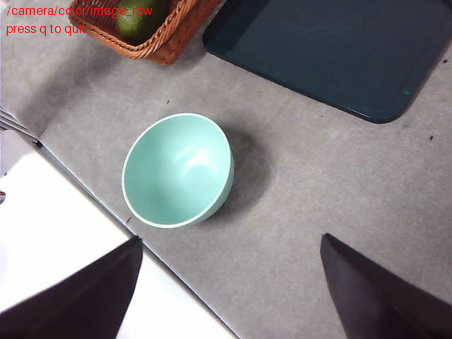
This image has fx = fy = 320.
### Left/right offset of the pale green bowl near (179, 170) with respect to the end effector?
6.1 centimeters to the left, more or less.

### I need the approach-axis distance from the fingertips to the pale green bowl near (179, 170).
The pale green bowl near (179, 170): 24.0 centimeters.

